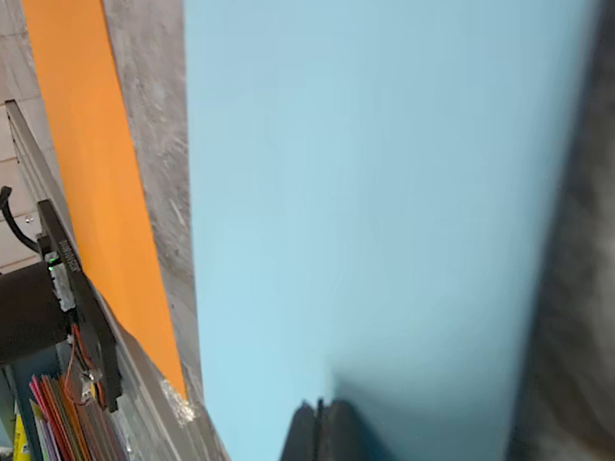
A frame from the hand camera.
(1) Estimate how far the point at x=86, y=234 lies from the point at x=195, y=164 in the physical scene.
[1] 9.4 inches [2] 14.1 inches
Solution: [1] 9.4 inches
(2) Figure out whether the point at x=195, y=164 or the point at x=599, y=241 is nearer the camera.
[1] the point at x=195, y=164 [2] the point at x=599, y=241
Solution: [2] the point at x=599, y=241
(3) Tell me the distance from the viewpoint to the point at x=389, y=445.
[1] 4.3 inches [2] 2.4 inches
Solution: [1] 4.3 inches
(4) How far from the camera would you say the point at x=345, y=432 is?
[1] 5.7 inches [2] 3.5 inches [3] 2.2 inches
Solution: [2] 3.5 inches
